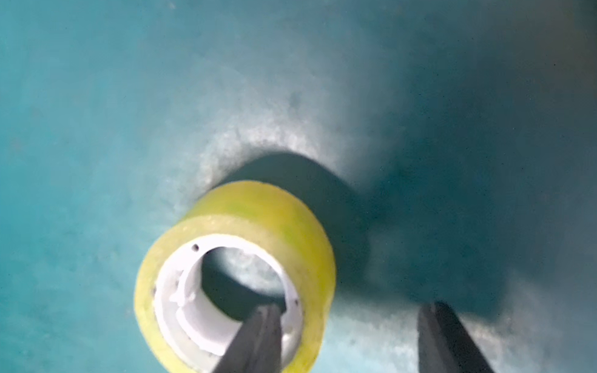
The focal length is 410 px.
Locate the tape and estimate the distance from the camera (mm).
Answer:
[263,219], 94 mm

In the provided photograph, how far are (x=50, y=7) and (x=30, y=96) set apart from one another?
0.078 feet

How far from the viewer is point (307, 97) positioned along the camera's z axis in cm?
9.8

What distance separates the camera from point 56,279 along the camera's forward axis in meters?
0.13

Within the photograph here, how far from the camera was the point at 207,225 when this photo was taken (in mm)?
93

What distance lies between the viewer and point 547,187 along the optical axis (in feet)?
0.30

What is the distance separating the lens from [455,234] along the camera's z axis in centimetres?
10.0

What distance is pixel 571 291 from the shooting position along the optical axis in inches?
3.89

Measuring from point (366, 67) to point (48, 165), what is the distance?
3.63 inches

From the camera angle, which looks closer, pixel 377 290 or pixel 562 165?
pixel 562 165

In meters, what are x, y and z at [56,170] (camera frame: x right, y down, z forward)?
(-0.067, -0.005, 0.122)

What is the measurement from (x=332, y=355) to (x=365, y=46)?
0.255ft

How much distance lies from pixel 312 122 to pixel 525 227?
2.23 inches

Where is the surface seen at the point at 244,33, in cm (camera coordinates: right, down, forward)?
(-1.3, -3.5, 9.7)

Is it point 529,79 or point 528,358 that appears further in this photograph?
point 528,358

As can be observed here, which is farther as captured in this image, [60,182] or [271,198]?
[60,182]

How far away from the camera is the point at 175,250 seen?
0.10 meters

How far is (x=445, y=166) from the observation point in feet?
0.32
